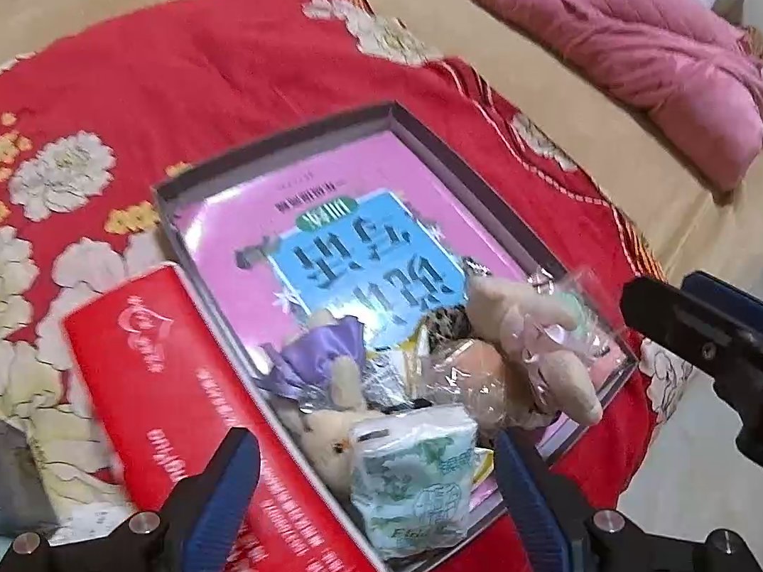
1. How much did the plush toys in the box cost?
I can't tell what the plush toys cost from a photo.
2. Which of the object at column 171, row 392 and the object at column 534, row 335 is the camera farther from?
The object at column 534, row 335
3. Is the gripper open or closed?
It is open.
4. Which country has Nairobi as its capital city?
Nairobi is the capital of Kenya.
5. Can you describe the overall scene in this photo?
A shallow dark-edged box holding plush toys, a small plastic-wrapped pack and a pink printed sheet or book sits on a red cloth with a floral pattern. A long red box with white writing lies beside it, and dark gripper parts reach in from the edges. A bunched pink fabric item rests on a beige surface in the upper right corner.
